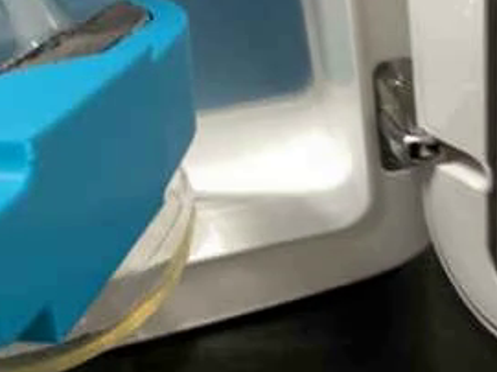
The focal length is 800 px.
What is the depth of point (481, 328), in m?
0.226
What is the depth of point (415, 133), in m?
0.208
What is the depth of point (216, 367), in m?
0.229
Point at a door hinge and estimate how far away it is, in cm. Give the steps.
Pixel: (407, 146)
Edge pixels: (389, 62), (414, 164)
Apparent size = sqrt((414 - 389)**2 + (164 - 62)**2) = 105 px
Physical size ~ 2.8 cm
Depth = focal length * physical size / apparent size = 800 * 2.8 / 105 = 21.3 cm
